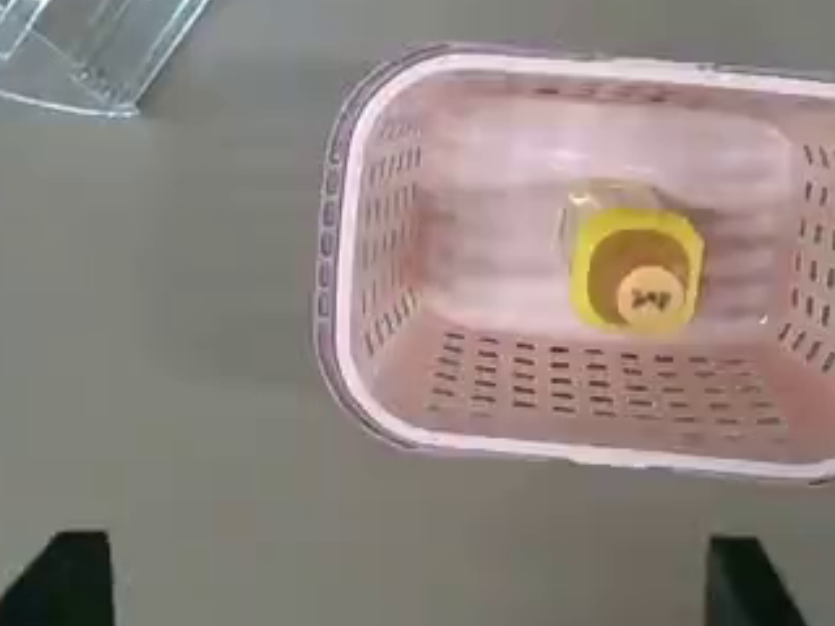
How far past the fingertips, in the pointing direction, is the yellow drink seen at [635, 272]? Use a full sentence.
To be level with the yellow drink seen at [635, 272], the gripper must still advance 280 millimetres.
What's the fingertip-to-target distance if the target is the pink basket seen at [622, 413]? Use a full sentence.
The gap from the gripper tips to the pink basket seen at [622, 413] is around 410 millimetres.
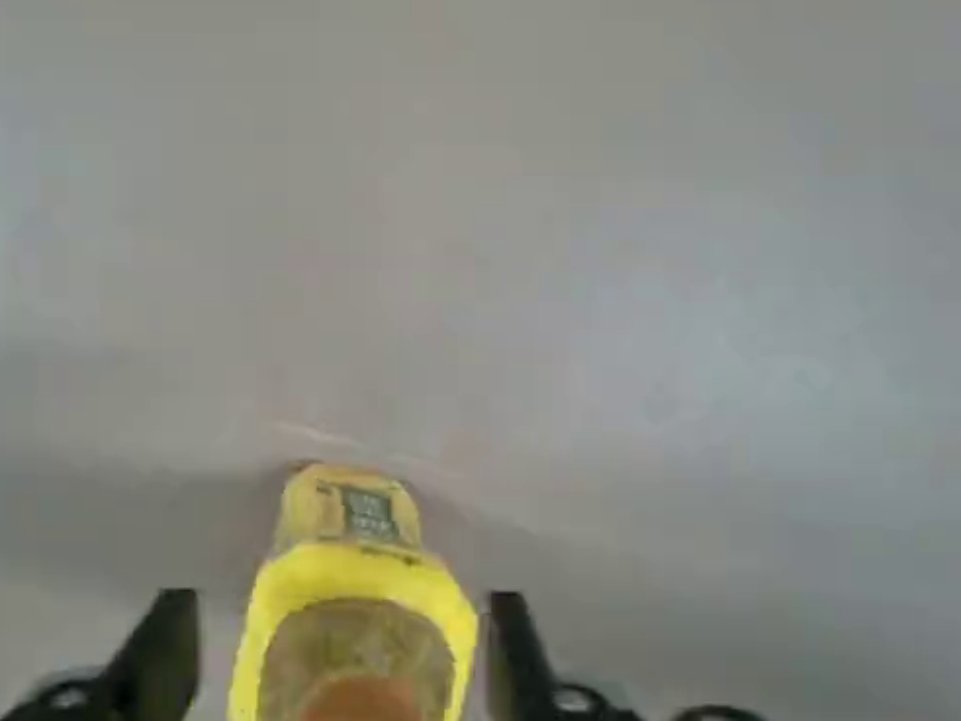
How far past the fingertips, in the pointing direction, is the yellow drink seen at [351, 608]? Use a full sentence.
To be level with the yellow drink seen at [351, 608], the gripper must still advance 14 millimetres.
